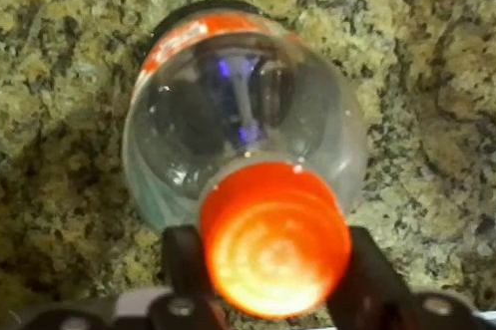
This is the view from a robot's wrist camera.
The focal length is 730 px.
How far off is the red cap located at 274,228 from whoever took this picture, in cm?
15.3 cm
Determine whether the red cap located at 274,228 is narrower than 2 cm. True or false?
false
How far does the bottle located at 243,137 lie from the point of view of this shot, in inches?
7.5 in
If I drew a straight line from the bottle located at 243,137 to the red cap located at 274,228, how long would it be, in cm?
4.5 cm
